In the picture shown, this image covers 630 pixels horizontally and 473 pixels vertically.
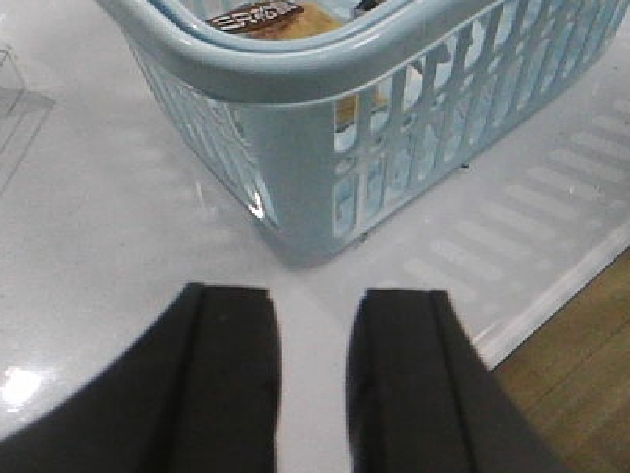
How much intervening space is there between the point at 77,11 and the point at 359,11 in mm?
214

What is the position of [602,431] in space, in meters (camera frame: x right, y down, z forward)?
(0.406, 0.273, 1.122)

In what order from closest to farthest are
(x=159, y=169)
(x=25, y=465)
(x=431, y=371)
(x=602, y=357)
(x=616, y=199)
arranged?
(x=25, y=465) → (x=431, y=371) → (x=616, y=199) → (x=159, y=169) → (x=602, y=357)

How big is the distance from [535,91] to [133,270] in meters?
0.25

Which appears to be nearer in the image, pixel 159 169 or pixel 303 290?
pixel 303 290

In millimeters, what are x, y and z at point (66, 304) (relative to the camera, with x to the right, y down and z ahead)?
(-135, 36, 424)

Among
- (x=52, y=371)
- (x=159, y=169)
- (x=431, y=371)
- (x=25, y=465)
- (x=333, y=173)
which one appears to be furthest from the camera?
(x=159, y=169)

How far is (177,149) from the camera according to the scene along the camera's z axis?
476mm

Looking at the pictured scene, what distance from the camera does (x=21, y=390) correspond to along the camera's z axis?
1.311ft

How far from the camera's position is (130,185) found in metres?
0.46

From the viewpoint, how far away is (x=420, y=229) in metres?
0.43

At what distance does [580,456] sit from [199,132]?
35.13 inches

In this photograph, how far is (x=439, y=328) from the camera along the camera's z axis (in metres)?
0.11

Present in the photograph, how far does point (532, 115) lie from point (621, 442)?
795mm

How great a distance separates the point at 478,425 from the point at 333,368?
0.31 metres

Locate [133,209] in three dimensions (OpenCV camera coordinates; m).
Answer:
(-0.107, -0.016, 0.454)

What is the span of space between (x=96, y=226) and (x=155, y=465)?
15.38 inches

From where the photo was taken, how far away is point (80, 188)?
466 millimetres

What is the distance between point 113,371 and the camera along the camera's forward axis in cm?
9.3

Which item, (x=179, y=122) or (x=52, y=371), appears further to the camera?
(x=179, y=122)

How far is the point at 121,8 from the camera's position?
0.915 feet

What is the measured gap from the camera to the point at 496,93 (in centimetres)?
39.6

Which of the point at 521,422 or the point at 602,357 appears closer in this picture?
the point at 521,422
